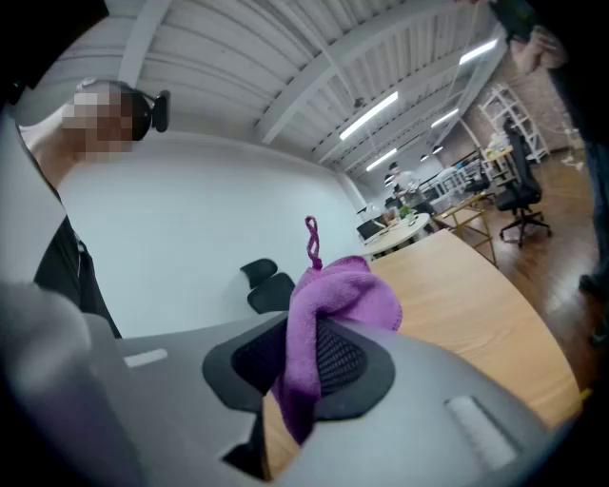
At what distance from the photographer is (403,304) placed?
1.649 ft

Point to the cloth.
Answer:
(303,328)

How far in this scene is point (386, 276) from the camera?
32.26 inches
